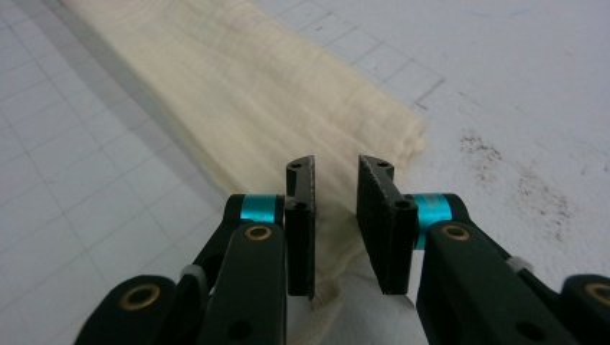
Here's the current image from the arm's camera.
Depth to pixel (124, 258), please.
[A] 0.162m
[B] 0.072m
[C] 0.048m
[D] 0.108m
[D]

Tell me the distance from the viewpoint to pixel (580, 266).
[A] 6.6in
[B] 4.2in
[B]

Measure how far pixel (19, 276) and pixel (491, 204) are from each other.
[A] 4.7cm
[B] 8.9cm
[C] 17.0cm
[C]

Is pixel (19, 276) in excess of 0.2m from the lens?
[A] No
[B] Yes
[A]

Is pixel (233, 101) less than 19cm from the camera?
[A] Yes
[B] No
[A]

